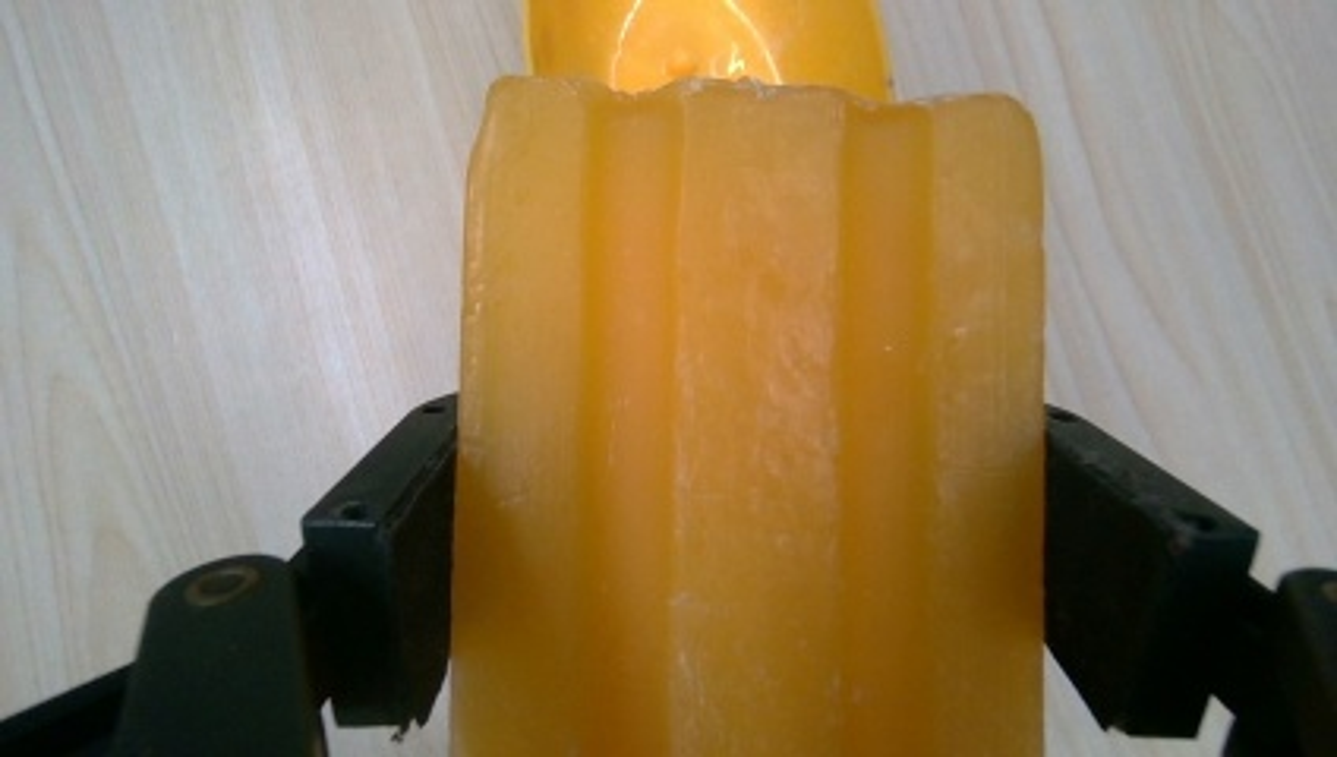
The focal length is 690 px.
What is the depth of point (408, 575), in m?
0.07
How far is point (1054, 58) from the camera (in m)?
0.21
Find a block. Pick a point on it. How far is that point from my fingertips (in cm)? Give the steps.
Where the fingertips would meet: at (721, 418), depth ≈ 11.2 cm
Block: at (752, 427), depth ≈ 7.2 cm
Forward = object depth - fingertip depth = 7.2 - 11.2 = -4.0 cm
Right of the fingertips ≈ 0.0 cm
Down from the fingertips ≈ -0.1 cm
Straight-line distance = sqrt(forward^2 + right^2 + down^2) = sqrt((-4.0)^2 + 0.0^2 + (-0.1)^2) = 4.0 cm
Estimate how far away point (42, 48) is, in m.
0.19
